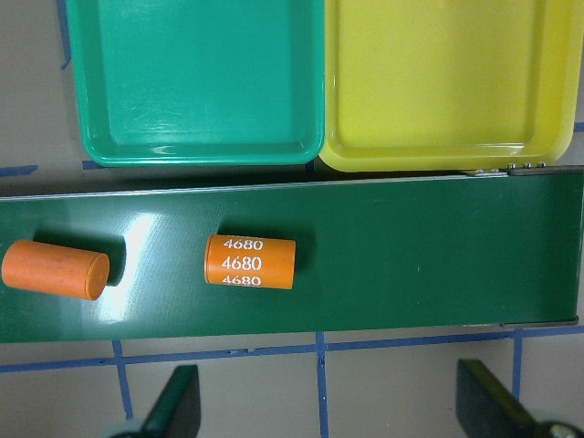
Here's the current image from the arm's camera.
The spot at x=33, y=399 and the spot at x=123, y=307: which of them is farther from the lens? Answer in a sentence.

Between the spot at x=33, y=399 and the spot at x=123, y=307, the one lying at greater depth is the spot at x=33, y=399.

depth from camera for the spot at x=159, y=157
No need to be exact. Answer in a sentence.

In this image, the depth of the spot at x=159, y=157 is roughly 44 centimeters.

The spot at x=351, y=419 is how far from the camera? No need to be exact. Answer in a sentence.

From where the picture was taken, the spot at x=351, y=419 is about 53 centimeters away.

What's the distance from my viewpoint to the spot at x=67, y=289? No need to be exact. Answer in a sentence.

The spot at x=67, y=289 is at a depth of 39 centimeters.

I'm checking: the spot at x=526, y=46 further than 30 centimeters from the camera? Return a boolean.

True

Guess how far the spot at x=401, y=294 is from the lens. No need to be exact. Answer in a sentence.

The photo places the spot at x=401, y=294 at a depth of 42 centimeters.

Distance of the spot at x=67, y=289 relative to the spot at x=526, y=46? No need to be exact. Answer in a sentence.

Taking depth into account, the spot at x=526, y=46 and the spot at x=67, y=289 are 51 centimeters apart.

